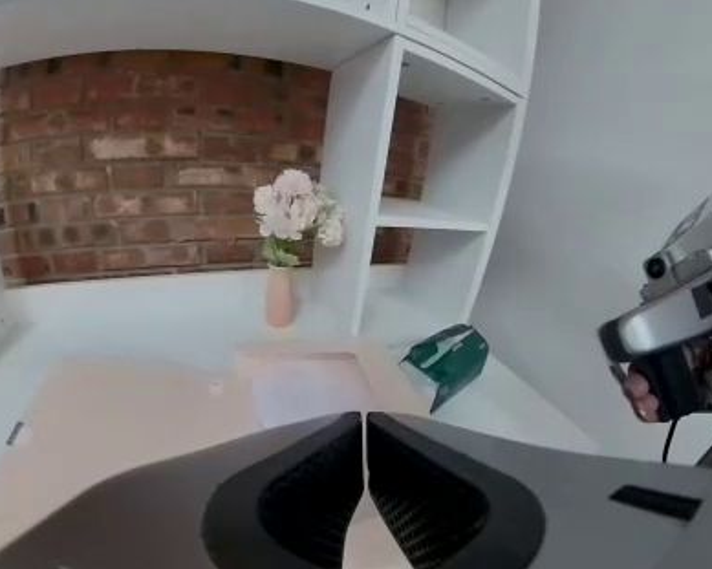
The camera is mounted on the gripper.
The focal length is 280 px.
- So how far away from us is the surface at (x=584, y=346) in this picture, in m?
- About 0.638 m.
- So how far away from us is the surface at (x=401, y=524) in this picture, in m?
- About 0.083 m.
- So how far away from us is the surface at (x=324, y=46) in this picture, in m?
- About 0.349 m.
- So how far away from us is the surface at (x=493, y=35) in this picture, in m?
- About 0.402 m.
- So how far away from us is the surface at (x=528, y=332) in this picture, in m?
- About 0.807 m.
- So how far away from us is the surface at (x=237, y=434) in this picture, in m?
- About 0.323 m.
